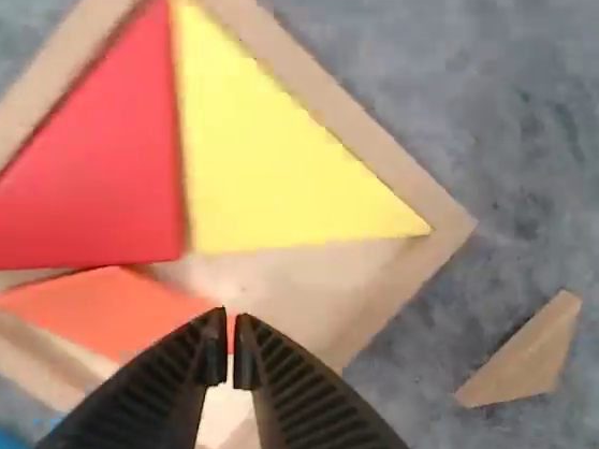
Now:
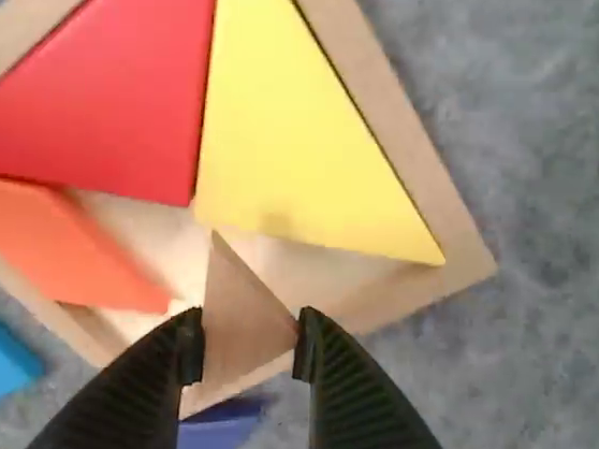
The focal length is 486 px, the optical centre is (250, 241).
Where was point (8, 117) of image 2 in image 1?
[9, 204]
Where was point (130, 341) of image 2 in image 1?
hidden
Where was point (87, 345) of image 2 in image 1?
hidden
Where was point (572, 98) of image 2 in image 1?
[477, 72]
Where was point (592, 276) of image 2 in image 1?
[561, 219]
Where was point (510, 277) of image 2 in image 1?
[493, 241]
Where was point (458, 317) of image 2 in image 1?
[464, 294]
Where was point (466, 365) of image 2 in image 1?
[490, 343]
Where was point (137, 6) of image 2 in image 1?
[109, 78]
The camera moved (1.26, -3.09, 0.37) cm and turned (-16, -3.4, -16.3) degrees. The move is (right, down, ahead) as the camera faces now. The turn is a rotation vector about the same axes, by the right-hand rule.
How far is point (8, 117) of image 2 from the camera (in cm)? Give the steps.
In image 1: (9, 204)
Lens distortion: small
Without the rotation = (9, 204) rotated by (16, 3.4, 16.3) degrees = (66, -3)
Disparity in y = -3 - 117 = -120 px
Pixels from centre = -3 - 241 = -244 px
Depth = (focal length * move down - pixels from centre * move ahead) / disparity = (486 * (-3.09) - (-244) * 0.37) / (-120) = (-1501.74 - (-90.28)) / (-120) = -1411.46 / (-120) = 11.8 cm
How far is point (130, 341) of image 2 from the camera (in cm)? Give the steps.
In image 1: hidden, so can't triangulate
Depth ≈ 16.1 cm
